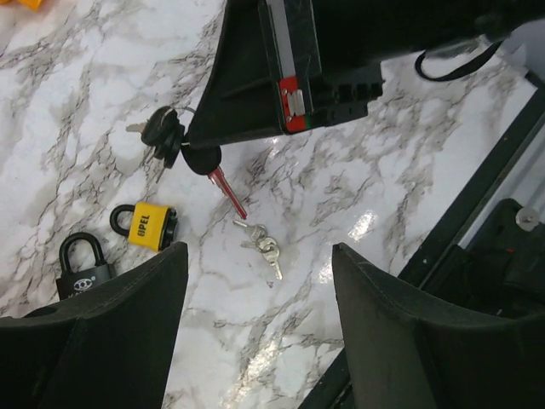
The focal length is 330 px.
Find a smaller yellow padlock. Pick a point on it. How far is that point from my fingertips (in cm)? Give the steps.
Where the fingertips would meet: pixel (260, 250), depth ~ 14.9 cm
Smaller yellow padlock: pixel (154, 223), depth ~ 33.4 cm
Forward = object depth - fingertip depth = 33.4 - 14.9 = 18.5 cm
Right of the fingertips ~ -11.4 cm
Down from the fingertips ~ -0.4 cm
Straight-line distance = sqrt(forward**2 + right**2 + down**2) = sqrt(18.5**2 + (-11.4)**2 + (-0.4)**2) = 21.7 cm
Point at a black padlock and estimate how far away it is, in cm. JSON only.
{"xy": [72, 283], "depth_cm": 32.4}
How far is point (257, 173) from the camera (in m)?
0.38
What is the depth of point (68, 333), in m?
0.06
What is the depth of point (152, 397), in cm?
10.5
